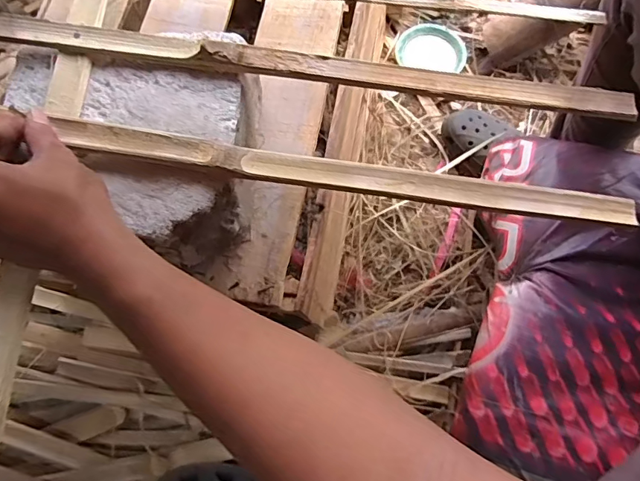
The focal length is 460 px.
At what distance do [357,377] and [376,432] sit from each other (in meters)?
0.035

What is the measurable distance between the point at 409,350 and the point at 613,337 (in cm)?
29.6

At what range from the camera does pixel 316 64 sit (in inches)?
14.48

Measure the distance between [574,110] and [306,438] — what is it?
31.9 centimetres

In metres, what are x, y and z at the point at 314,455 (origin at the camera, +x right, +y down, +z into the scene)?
(-0.002, 0.103, 0.231)

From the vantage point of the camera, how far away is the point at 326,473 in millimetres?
227

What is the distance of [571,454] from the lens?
423mm

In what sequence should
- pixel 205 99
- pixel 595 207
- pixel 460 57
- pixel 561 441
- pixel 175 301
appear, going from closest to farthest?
pixel 175 301 → pixel 595 207 → pixel 205 99 → pixel 561 441 → pixel 460 57

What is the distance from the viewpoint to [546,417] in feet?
1.426

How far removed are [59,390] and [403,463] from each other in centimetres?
56.8

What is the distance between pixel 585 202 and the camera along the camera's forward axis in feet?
1.096

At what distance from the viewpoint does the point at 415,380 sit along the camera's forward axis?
0.669 metres

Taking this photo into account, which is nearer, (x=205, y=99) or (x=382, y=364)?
(x=205, y=99)

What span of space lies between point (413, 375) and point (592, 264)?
1.009 ft

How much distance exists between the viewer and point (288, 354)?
26.2cm

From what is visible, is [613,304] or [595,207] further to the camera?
[613,304]

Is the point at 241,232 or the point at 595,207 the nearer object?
the point at 595,207

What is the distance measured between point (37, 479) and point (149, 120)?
0.535 metres

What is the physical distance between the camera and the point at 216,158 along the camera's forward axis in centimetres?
34.8

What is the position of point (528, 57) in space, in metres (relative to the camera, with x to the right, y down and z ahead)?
(0.406, -0.355, 0.829)

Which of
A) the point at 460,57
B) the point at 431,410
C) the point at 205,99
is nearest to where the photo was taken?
the point at 205,99

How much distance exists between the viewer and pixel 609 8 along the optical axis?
1.363 feet

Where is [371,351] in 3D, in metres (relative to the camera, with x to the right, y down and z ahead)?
(0.078, 0.162, 0.684)
